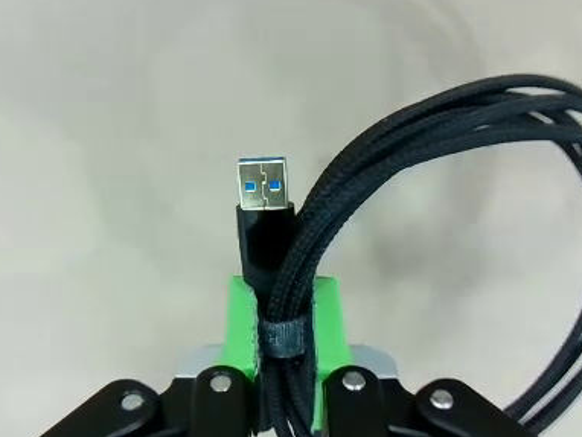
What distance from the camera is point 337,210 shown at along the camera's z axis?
0.452 ft

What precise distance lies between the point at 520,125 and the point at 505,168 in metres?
0.089

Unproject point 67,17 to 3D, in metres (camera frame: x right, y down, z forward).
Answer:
(-0.082, -0.074, 0.183)

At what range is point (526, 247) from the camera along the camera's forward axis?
0.800 ft

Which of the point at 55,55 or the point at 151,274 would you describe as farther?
the point at 151,274

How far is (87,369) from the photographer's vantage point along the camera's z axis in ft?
0.789

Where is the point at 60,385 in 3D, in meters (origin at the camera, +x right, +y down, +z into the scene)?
(-0.110, 0.083, 0.243)

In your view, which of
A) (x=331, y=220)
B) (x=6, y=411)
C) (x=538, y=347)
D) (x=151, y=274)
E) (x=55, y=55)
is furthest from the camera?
(x=538, y=347)

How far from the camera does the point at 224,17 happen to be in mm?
191

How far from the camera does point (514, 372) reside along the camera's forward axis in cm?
27.3

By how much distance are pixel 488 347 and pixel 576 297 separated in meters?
0.054

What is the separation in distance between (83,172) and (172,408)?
5.18 inches

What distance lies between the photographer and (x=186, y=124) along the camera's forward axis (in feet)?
0.670

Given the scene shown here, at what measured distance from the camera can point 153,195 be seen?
213mm

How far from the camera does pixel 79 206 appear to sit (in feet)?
0.693

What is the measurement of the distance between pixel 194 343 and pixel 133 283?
39 millimetres

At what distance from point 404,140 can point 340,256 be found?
0.100m

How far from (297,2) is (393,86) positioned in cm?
4.9

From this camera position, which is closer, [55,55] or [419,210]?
[55,55]

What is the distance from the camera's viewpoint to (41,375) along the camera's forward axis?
23.9 cm

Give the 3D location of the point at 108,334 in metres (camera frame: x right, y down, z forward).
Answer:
(-0.081, 0.053, 0.235)

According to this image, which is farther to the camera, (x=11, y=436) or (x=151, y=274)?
(x=11, y=436)

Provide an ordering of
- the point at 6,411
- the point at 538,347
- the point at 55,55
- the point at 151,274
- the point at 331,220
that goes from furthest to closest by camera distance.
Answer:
the point at 538,347, the point at 6,411, the point at 151,274, the point at 55,55, the point at 331,220
